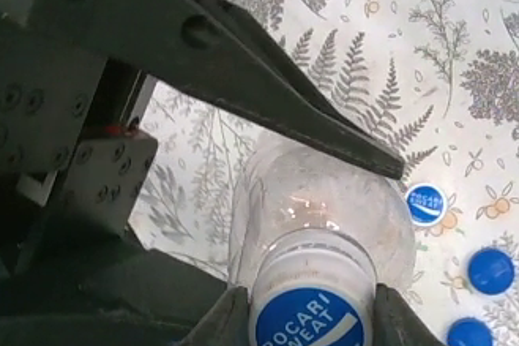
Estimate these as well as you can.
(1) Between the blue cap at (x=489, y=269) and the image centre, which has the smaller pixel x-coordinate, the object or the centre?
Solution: the centre
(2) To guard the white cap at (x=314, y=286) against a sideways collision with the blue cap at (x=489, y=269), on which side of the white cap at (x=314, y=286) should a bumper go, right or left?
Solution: right
